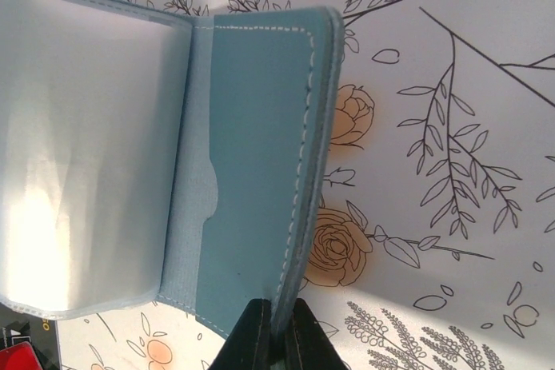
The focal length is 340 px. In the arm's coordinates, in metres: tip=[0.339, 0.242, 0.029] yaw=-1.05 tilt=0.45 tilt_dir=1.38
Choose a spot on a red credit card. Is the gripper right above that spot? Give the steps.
Red credit card: pixel (10, 367)
Where the gripper would land: (303, 288)
Error right in the image ≈ -0.164 m
Error up in the image ≈ -0.069 m
Image right, in the arm's axes = (cos(yaw), sin(yaw)) = (cos(-1.05), sin(-1.05)) = (0.498, -0.867)
Image up, in the arm's axes = (-sin(yaw), cos(yaw)) = (0.867, 0.498)
Move = error right * image right + error up * image up = -0.164 * (0.498, -0.867) + (-0.069) * (0.867, 0.498) = (-0.141, 0.108) m
Goal = tip + move = (0.339, 0.242) + (-0.141, 0.108) = (0.198, 0.350) m
Distance to move = sqrt((-0.141)^2 + 0.108^2) = 0.178 m
Lined up (within 0.02 m)? 0.178 >= 0.02, so no
